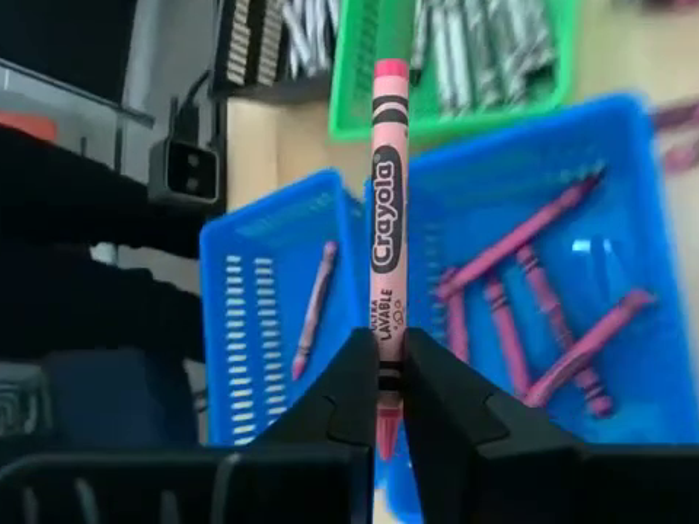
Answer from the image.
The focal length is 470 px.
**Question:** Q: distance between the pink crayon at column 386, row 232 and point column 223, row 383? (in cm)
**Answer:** 20.1 cm

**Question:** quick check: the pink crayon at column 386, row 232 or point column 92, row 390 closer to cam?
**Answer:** the pink crayon at column 386, row 232

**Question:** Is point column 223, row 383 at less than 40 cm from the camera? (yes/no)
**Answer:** yes

